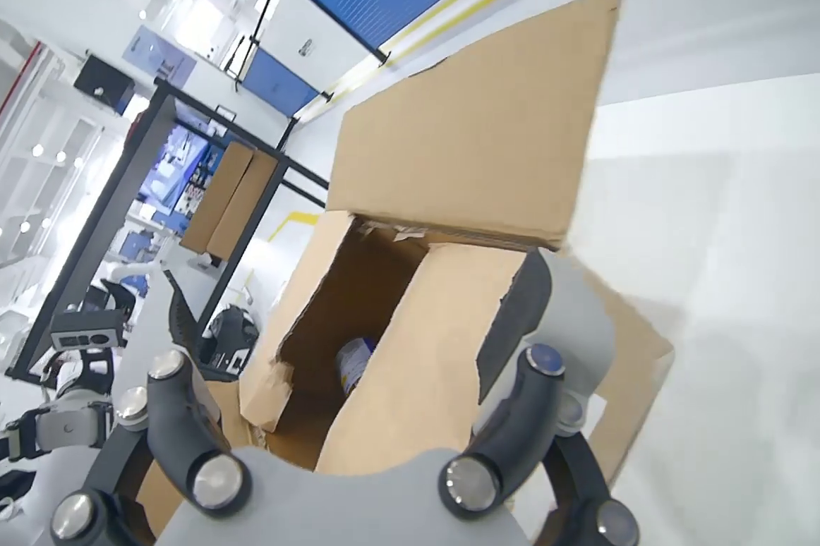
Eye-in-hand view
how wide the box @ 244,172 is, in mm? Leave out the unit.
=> 121
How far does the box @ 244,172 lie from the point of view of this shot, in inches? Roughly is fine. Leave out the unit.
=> 34
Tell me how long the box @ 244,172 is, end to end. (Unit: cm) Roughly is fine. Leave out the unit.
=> 28
